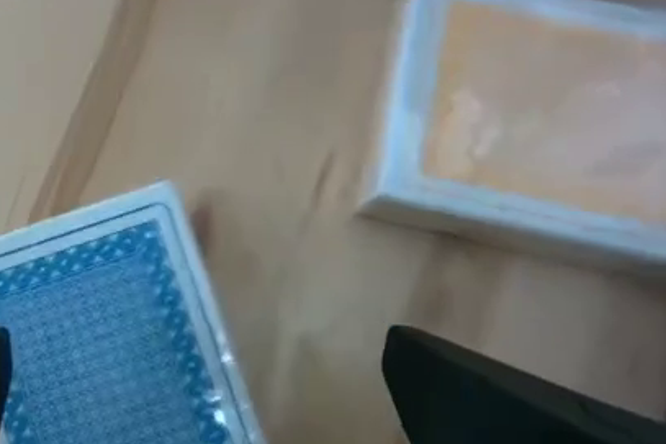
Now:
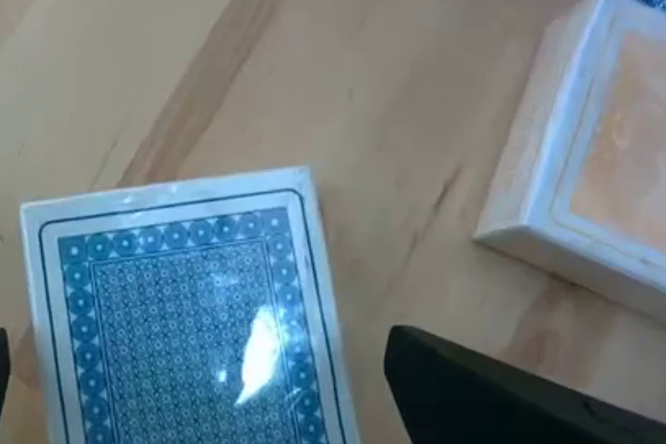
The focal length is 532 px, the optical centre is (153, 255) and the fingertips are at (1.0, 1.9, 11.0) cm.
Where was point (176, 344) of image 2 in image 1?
[77, 355]
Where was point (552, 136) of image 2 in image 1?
[396, 109]
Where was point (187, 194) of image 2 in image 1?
[69, 224]
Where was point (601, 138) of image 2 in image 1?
[441, 102]
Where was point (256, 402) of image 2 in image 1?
[154, 394]
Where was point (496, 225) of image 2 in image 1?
[365, 198]
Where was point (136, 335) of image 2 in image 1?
[42, 352]
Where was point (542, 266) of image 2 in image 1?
[423, 227]
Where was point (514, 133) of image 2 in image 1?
[374, 110]
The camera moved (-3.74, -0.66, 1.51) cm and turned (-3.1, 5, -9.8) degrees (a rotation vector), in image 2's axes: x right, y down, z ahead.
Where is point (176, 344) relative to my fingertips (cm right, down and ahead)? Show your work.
Match in image 1: (77, 355)
Lens distortion: small
With the camera's turn undone = (77, 355) rotated by (3.1, -5, 9.8) degrees = (16, 309)
Parallax in x = 16 - 176 = -160 px
Pixels from centre = 16 - 153 = -137 px
Depth = (focal length * move right - pixels from centre * move ahead) / parallax = (532 * (-3.74) - (-137) * 1.51) / (-160) = (-1989.68 - (-206.87)) / (-160) = -1782.81 / (-160) = 11.1 cm
Right of the camera = (x - centre x) * depth / focal length = (176 - 153) * 11.1 / 532 = 0.5 cm
Down from the camera = (y - centre y) * depth / focal length = (344 - 255) * 11.1 / 532 = 1.9 cm
From the fingertips = (right, down, depth) - fingertips = (0.5, 1.9, 11.1) - (1.0, 1.9, 11.0) = (-0.5, 0.0, 0.1) cm
If I closed now, would that point be between the fingertips? yes
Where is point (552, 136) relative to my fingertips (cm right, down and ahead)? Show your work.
Match in image 1: (396, 109)
Lens distortion: small
With the camera's turn undone = (396, 109) rotated by (3.1, -5, 9.8) degrees = (368, 123)
Parallax in x = 368 - 552 = -184 px
Pixels from centre = 368 - 153 = 215 px
Depth = (focal length * move right - pixels from centre * move ahead) / parallax = (532 * (-3.74) - 215 * 1.51) / (-184) = (-1989.68 - 324.65) / (-184) = -2314.33 / (-184) = 12.6 cm
Right of the camera ~ 9.6 cm
Down from the camera ~ -2.8 cm
From the fingertips = (right, down, depth) - fingertips = (9.6, -2.8, 12.6) - (1.0, 1.9, 11.0) = (8.6, -4.7, 1.6) cm
If I closed now, would that point be between the fingertips? no
